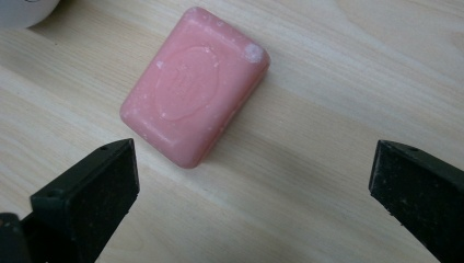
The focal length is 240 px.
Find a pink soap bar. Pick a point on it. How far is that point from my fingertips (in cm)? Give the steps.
Where the fingertips would meet: at (250, 145), depth ≈ 11.2 cm
Pink soap bar: at (195, 86), depth ≈ 12.2 cm
Forward = object depth - fingertip depth = 12.2 - 11.2 = 1.0 cm
Right of the fingertips ≈ -2.7 cm
Down from the fingertips ≈ -3.0 cm
Total distance = √(forward² + right² + down²) = √(1.0² + (-2.7)² + (-3.0)²) = 4.2 cm
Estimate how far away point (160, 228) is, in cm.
15.3
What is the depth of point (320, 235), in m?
0.139
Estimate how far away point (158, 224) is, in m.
0.153
